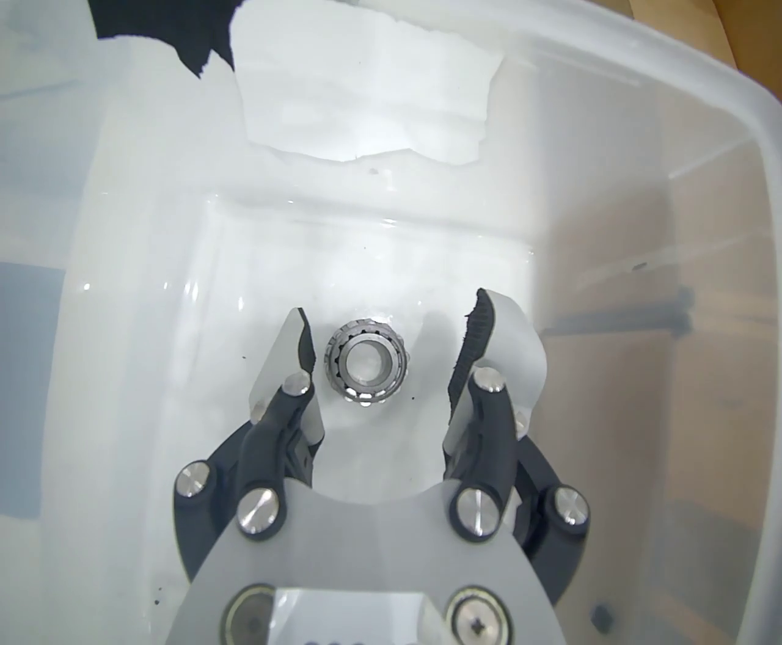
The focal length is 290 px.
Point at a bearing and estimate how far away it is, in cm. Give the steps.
Location: (366, 363)
Edge pixels: (341, 394), (390, 327)
Apparent span = √((390 − 341)² + (394 − 327)²) = 83 px
Physical span ≈ 3.6 cm
Depth = focal length × physical span / apparent span = 290 × 3.6 / 83 = 12.6 cm
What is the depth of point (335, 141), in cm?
14.6
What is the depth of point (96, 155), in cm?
12.9
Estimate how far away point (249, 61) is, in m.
0.145
